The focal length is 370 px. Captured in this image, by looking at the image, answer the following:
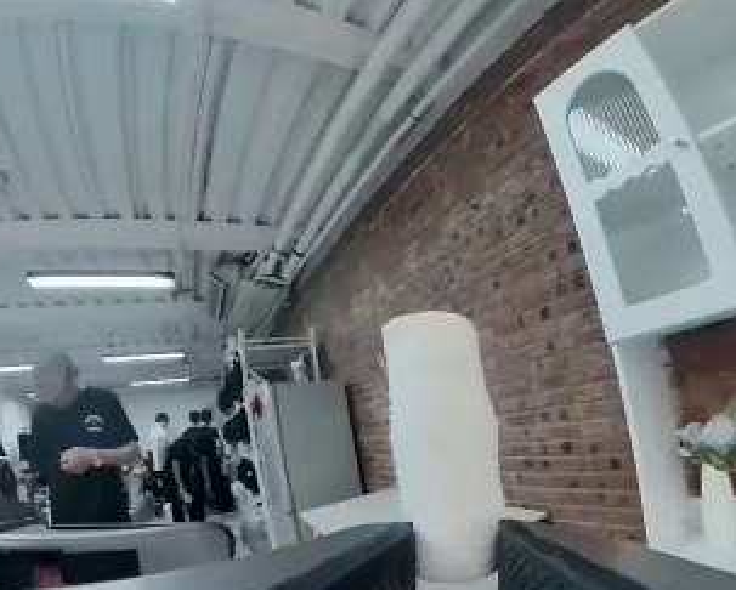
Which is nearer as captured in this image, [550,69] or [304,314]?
[550,69]

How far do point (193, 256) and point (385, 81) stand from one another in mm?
2574

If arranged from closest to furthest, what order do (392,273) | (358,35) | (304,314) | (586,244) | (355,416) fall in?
(586,244), (358,35), (392,273), (355,416), (304,314)

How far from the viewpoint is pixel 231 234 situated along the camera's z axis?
10.053ft

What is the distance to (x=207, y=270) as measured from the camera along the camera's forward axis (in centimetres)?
385.4

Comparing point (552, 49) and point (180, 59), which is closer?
point (552, 49)

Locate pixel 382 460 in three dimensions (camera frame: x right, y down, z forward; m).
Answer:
(0.061, 1.022, 2.149)

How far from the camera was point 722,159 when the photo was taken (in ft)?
1.654

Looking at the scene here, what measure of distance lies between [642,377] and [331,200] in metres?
1.951

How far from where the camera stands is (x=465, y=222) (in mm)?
1525

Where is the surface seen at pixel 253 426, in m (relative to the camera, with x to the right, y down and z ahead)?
(-0.843, 0.913, 2.557)

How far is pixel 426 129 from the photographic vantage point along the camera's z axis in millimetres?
1822

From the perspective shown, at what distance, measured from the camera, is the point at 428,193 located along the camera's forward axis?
70.28 inches

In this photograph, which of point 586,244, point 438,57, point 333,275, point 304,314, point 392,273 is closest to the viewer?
point 586,244

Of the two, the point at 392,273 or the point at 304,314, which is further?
the point at 304,314

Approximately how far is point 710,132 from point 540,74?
2.917ft

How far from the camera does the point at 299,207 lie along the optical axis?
2.288 m

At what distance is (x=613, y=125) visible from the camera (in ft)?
2.063

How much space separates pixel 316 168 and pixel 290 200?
38.62 inches

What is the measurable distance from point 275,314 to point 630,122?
165.70 inches

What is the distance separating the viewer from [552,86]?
76.9 cm

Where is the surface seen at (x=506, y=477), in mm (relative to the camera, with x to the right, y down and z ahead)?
(521, 718, 1248)

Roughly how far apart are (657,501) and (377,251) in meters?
1.920
